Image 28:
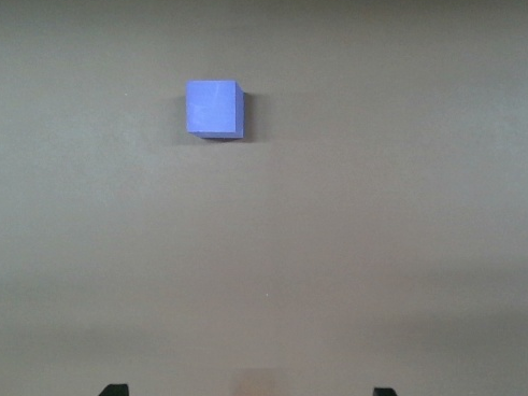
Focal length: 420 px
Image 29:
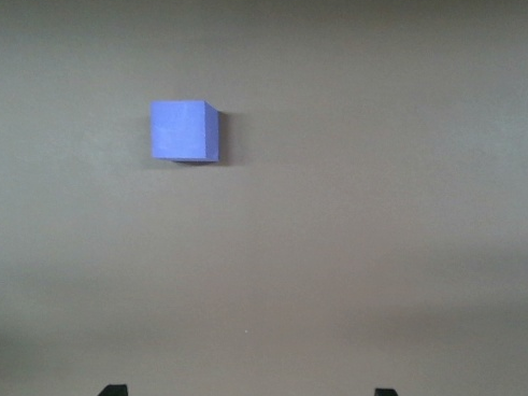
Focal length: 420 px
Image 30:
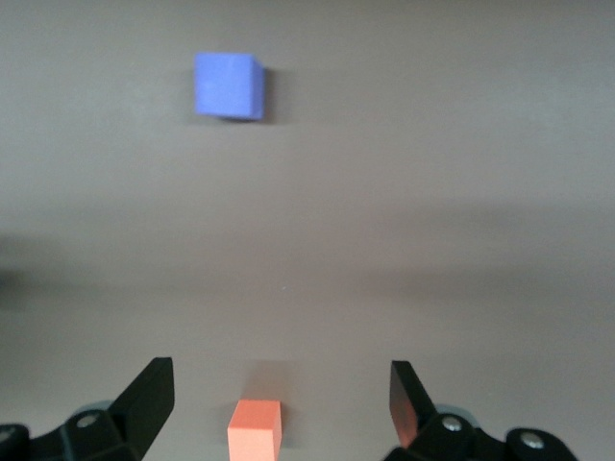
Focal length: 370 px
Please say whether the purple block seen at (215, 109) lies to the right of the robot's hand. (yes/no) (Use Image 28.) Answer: no
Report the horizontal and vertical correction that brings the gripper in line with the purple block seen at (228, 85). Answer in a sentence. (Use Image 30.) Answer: To line the gripper up with the purple block seen at (228, 85), it should move 0.07 metres to the left and 0.18 metres up.
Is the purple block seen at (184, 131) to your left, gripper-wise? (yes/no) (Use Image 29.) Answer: yes
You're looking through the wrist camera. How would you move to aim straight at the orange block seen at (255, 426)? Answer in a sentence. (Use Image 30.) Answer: Aiming the tool tip at the orange block seen at (255, 426) without moving forward requires 0.06 metres to the left and 0.24 metres down.
